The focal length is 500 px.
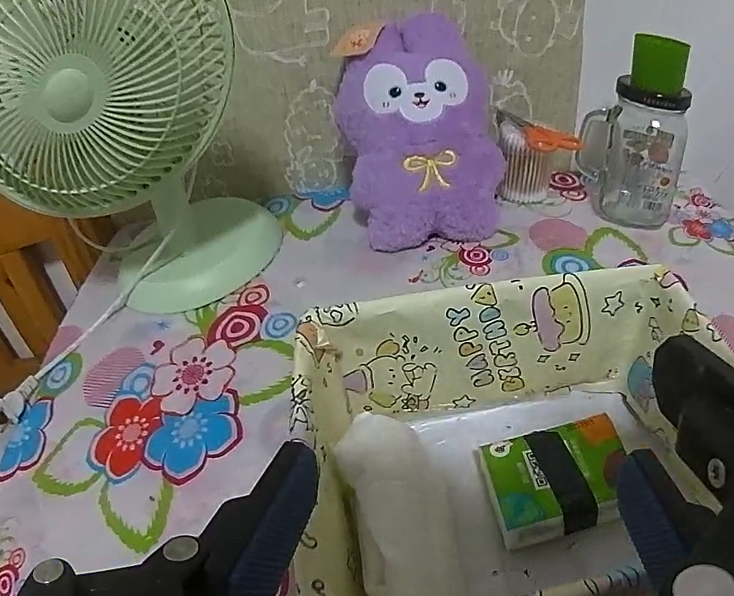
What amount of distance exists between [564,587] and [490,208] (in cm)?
35.0

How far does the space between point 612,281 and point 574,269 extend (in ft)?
0.544

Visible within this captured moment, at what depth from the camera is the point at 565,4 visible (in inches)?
16.54

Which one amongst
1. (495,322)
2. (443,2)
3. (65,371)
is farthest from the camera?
(443,2)

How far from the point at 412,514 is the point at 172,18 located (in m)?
0.298

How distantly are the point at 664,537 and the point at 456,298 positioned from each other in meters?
0.176

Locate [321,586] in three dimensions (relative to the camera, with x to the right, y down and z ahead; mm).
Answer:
(-18, 90, 138)

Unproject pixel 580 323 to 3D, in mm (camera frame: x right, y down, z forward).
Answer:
(112, 13, 244)

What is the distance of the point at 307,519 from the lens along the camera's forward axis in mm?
107

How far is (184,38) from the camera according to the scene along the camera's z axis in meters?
0.265

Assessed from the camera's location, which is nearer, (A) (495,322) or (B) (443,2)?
(A) (495,322)

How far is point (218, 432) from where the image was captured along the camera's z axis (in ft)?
1.014

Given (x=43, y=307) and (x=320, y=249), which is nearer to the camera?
(x=320, y=249)

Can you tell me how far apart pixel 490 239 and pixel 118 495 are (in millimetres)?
366

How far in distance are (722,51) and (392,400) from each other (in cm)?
56.1

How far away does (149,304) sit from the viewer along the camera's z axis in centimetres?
41.8

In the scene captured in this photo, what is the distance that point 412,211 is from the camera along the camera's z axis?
16.20 inches

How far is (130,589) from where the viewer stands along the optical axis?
6.9 cm

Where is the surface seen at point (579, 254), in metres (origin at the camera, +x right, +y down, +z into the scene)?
(0.185, -0.040, 0.406)

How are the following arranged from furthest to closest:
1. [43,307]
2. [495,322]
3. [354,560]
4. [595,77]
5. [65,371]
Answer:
[43,307] → [595,77] → [65,371] → [495,322] → [354,560]

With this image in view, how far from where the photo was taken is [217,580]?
72mm

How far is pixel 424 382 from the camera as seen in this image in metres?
0.259

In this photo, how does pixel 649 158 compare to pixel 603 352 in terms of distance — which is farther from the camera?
pixel 649 158
